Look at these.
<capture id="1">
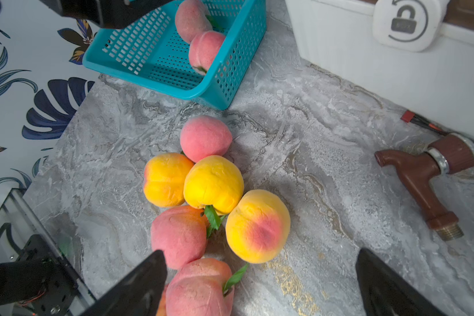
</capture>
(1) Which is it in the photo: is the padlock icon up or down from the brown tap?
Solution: Up.
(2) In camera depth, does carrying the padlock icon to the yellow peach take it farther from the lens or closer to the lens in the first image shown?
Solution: Farther.
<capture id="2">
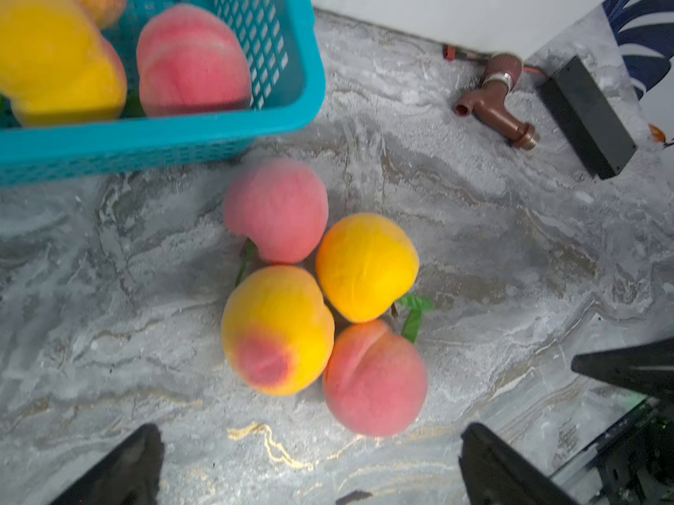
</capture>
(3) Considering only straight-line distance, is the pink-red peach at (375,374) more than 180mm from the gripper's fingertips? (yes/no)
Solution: No.
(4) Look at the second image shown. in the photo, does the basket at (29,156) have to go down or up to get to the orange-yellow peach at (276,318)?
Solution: Down.
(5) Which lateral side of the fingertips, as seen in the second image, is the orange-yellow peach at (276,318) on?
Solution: Left.
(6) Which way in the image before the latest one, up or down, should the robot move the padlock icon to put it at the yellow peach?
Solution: Down.
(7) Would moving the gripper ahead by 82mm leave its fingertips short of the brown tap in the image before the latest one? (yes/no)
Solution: Yes.
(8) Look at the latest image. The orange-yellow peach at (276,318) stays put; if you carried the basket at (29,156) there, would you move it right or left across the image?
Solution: Right.
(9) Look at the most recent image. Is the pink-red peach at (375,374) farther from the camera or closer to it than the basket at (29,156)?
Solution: Farther.
